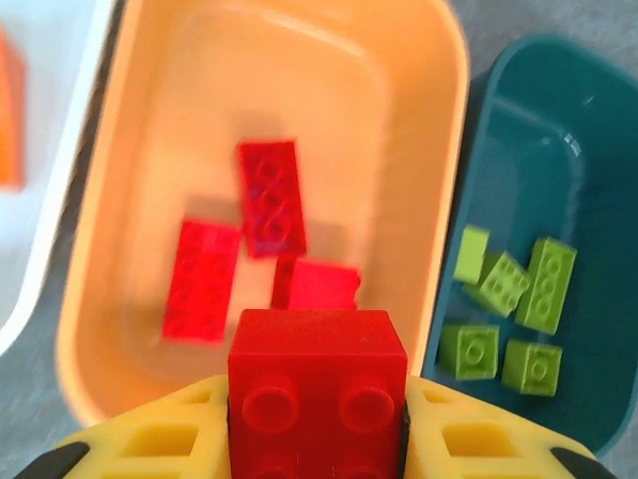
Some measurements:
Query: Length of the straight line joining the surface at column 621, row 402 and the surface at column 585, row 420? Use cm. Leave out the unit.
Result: 2.5
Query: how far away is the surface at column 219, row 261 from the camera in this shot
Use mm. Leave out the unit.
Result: 218
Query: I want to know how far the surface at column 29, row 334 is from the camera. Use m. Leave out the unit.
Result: 0.207
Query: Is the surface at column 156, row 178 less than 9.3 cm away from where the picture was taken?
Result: Nope.
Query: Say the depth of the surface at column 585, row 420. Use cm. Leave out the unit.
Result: 27.7
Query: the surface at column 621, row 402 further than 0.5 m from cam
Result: Nope.
